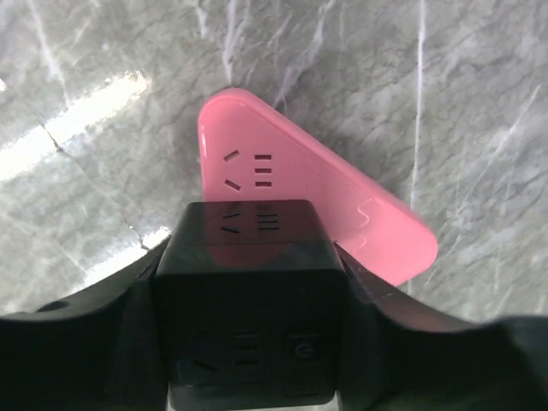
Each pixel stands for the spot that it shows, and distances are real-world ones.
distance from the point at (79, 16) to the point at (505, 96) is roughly 236 mm
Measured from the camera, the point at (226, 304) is 97 mm away.
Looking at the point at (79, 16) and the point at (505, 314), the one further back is the point at (505, 314).
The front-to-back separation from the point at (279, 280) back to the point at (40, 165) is 67 mm.
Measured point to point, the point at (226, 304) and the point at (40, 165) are 130 mm apart.
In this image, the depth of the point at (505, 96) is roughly 204 mm.
